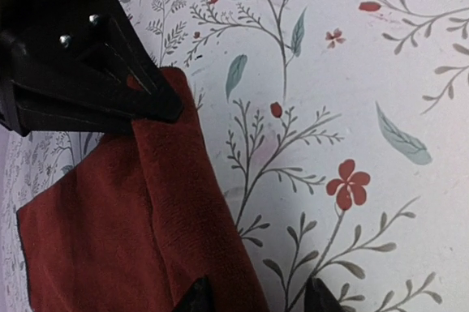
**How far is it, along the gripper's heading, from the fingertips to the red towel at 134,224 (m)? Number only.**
0.04

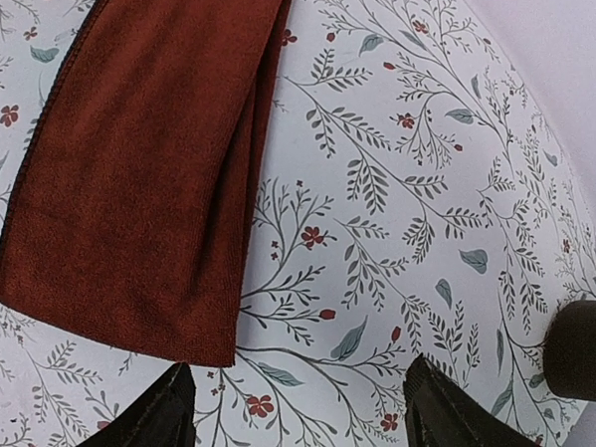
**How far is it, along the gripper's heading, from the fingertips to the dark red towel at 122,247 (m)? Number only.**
0.07

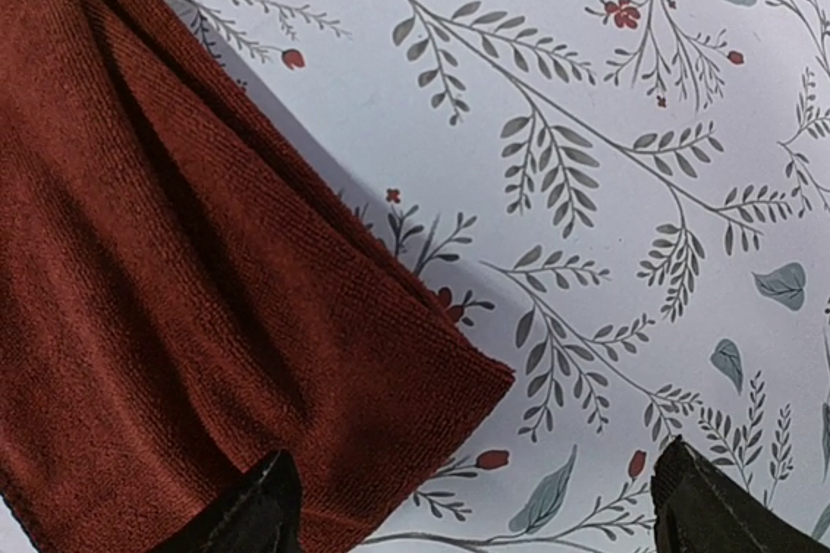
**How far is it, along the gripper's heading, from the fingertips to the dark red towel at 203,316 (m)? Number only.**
0.02

